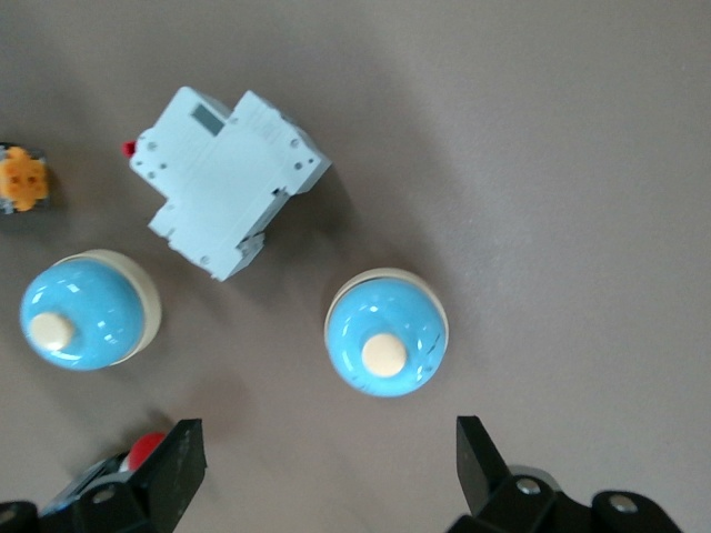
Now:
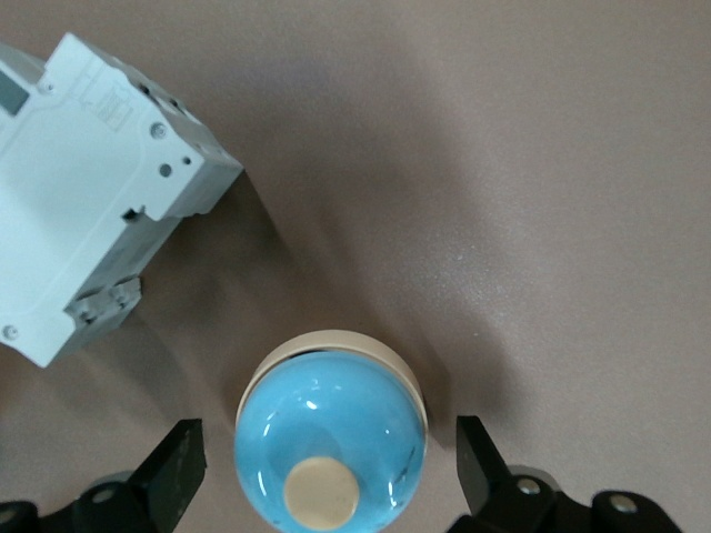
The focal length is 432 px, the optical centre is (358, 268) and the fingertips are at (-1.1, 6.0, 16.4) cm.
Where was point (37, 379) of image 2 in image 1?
[193, 296]
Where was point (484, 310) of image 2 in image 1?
[486, 255]
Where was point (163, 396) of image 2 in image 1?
[275, 311]
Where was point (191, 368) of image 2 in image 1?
[294, 293]
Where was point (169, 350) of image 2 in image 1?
[279, 281]
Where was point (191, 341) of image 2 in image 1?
[294, 275]
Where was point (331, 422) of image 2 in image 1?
[389, 316]
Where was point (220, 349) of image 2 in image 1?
[312, 280]
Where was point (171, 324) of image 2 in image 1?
[281, 264]
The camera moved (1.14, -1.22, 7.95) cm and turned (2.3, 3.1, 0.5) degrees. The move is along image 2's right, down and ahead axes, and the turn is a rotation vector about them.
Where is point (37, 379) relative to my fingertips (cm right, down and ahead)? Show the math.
Same point in image 1: (193, 296)
Lens distortion: small
Corrected for the turn = (193, 296) rotated by (-2.3, -3.1, -0.5) degrees = (165, 316)
Parallax in x = 165 − 37 = 128 px
Pixels from centre = 165 − 358 = -193 px
Depth = (focal length × move right − pixels from centre × move ahead) ÷ parallax = (432 × 1.14 − (-193) × 7.95) ÷ 128 = (492.48 − (-1534.35)) ÷ 128 = 2026.83 ÷ 128 = 15.8 cm
Right of the camera ≈ -11.9 cm
Down from the camera ≈ 4.1 cm
Offset = (right, down, depth) − fingertips = (-11.9, 4.1, 15.8) − (-1.1, 6.0, 16.4) = (-10.8, -1.9, -0.6) cm
Would the fingertips close on that exact spot? no
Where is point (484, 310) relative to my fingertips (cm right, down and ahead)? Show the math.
Same point in image 1: (486, 255)
Lens distortion: small
Corrected for the turn = (486, 255) rotated by (-2.3, -3.1, -0.5) degrees = (461, 271)
Parallax in y = 271 − 310 = -39 px
Pixels from centre = 271 − 268 = 3 px
Depth = (focal length × move down − pixels from centre × move ahead) ÷ parallax = (432 × (-1.22) − 3 × 7.95) ÷ (-39) = (-527.04 − 23.85) ÷ (-39) = -550.89 ÷ (-39) = 14.1 cm
Right of the camera = (x − centre x) × depth ÷ focal length = (484 − 358) × 14.1 ÷ 432 = 4.1 cm
Down from the camera = (y − centre y) × depth ÷ focal length = (310 − 268) × 14.1 ÷ 432 = 1.4 cm
Offset = (right, down, depth) − fingertips = (4.1, 1.4, 14.1) − (-1.1, 6.0, 16.4) = (5.2, -4.6, -2.3) cm
Would the fingertips close on that exact spot? no
